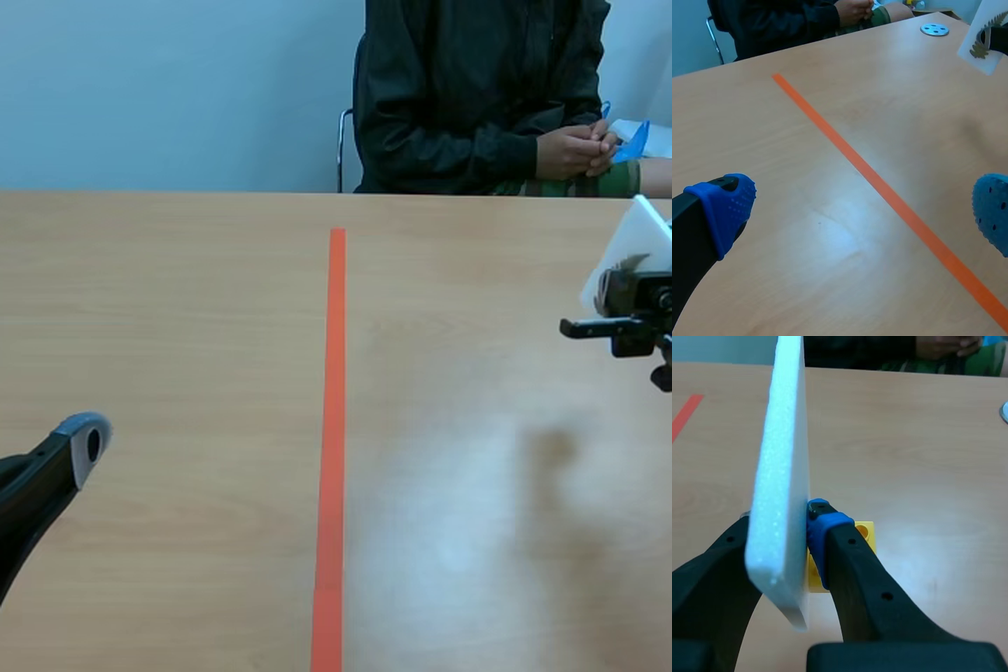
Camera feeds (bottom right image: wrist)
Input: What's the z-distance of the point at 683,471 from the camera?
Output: ~12.1 in.
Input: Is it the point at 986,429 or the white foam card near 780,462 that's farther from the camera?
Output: The point at 986,429.
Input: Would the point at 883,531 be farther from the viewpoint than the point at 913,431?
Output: No.
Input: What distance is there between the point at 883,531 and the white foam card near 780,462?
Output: ~8.8 in.
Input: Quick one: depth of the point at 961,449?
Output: ~13.8 in.
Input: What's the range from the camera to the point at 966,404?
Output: ~15.9 in.
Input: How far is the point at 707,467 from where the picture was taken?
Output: ~12.3 in.
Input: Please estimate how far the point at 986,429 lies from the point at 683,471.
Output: ~15.3 in.
